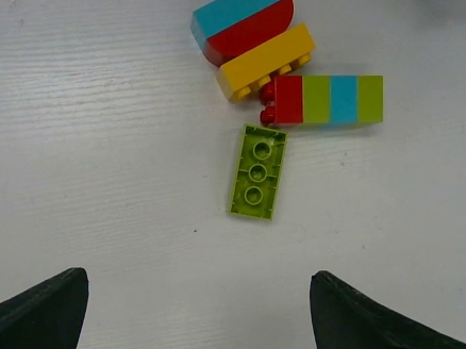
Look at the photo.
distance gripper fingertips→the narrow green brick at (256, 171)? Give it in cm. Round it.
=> about 17 cm
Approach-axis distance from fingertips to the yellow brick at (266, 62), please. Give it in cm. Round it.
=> about 18 cm
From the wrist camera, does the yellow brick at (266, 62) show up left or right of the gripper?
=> right
